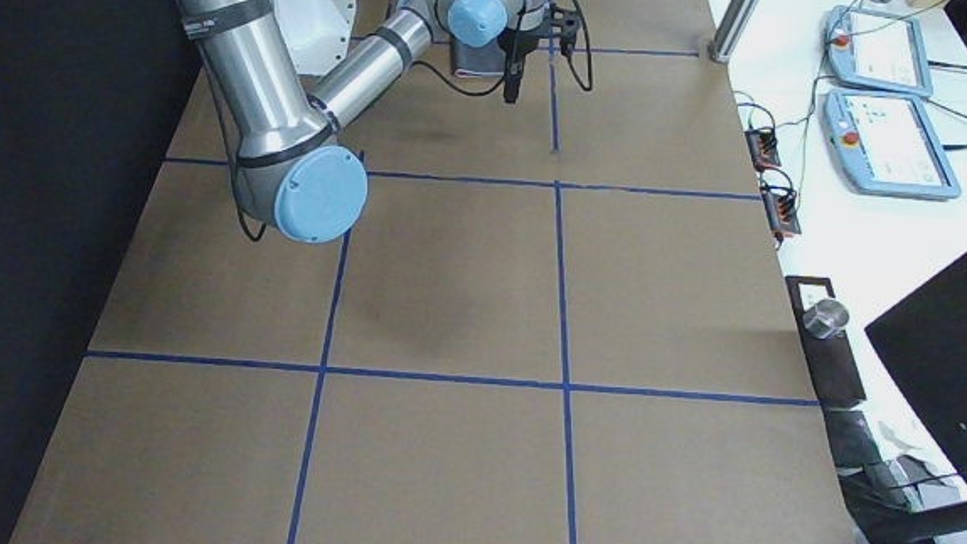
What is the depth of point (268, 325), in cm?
106.5
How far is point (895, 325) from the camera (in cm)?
95.1
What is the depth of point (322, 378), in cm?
101.7
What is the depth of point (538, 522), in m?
0.89
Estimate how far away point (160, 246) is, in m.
1.15
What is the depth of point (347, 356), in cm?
103.7
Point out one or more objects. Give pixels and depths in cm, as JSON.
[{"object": "black computer monitor", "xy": [930, 339], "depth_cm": 88.3}, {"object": "silver metal cylinder", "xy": [828, 319], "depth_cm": 109.3}, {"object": "black power strip", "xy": [762, 142], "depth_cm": 138.0}]
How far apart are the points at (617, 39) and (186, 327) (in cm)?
113.7
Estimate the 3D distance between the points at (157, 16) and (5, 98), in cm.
54.0
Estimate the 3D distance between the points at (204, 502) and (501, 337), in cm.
51.6
